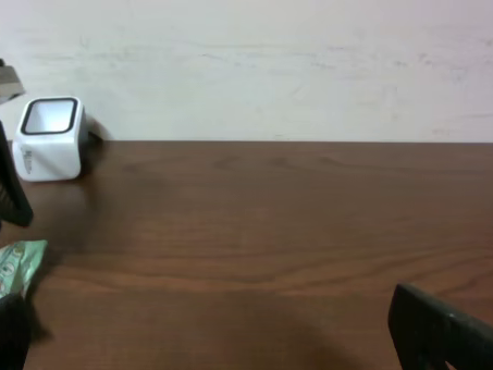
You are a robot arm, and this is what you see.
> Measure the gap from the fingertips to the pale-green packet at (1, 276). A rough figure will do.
I'd put it at 27 cm.
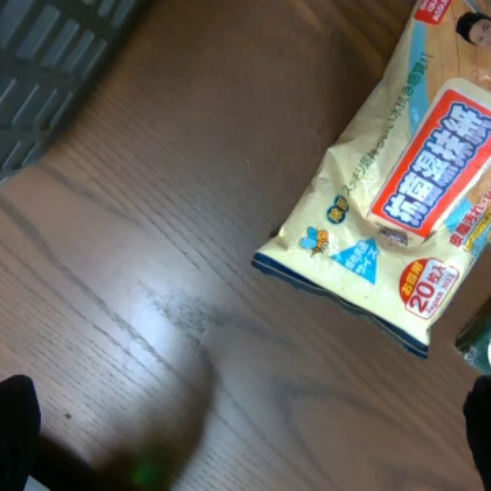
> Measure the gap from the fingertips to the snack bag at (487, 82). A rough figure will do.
I'd put it at 23 cm.
